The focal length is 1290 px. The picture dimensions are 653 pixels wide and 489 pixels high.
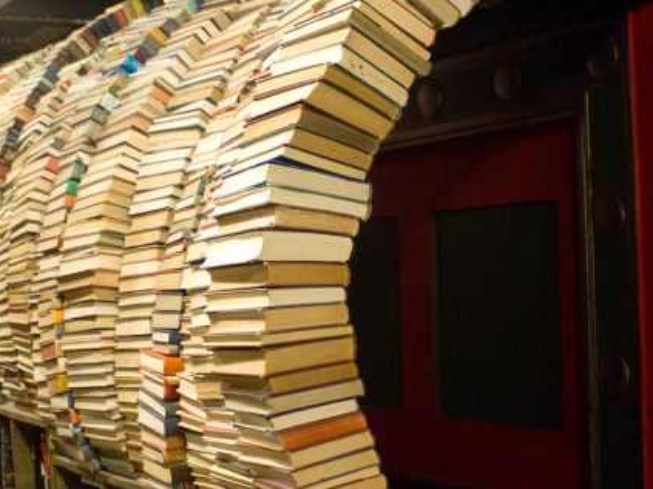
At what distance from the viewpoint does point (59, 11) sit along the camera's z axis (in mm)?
8141

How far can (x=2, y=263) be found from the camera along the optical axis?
15.6ft

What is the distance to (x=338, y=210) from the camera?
2.90 metres

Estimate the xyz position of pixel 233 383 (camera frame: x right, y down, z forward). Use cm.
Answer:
(-21, 32, 294)

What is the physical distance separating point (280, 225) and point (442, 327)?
279 cm

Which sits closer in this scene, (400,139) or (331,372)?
(331,372)

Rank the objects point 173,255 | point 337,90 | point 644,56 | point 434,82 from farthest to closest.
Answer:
point 434,82 → point 644,56 → point 173,255 → point 337,90

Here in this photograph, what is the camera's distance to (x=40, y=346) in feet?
14.3

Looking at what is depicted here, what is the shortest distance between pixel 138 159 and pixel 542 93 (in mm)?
1637

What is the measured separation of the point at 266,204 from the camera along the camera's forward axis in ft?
9.21

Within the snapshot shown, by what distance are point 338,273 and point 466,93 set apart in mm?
2421

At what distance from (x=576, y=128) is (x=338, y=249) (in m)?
1.98

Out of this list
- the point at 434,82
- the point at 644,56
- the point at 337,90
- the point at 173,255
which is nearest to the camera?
the point at 337,90

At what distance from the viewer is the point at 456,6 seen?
2.93 metres

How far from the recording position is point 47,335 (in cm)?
429

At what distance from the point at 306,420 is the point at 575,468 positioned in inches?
85.7

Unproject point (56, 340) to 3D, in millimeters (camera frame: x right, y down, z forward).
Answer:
(-890, 315, 4237)

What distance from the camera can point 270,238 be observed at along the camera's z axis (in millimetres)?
2799

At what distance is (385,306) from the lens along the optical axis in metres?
5.93

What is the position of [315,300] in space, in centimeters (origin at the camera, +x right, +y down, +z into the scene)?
(-2, 12, 287)

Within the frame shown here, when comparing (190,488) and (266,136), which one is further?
(190,488)

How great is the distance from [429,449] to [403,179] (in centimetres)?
118

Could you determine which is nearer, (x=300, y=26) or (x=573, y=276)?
(x=300, y=26)
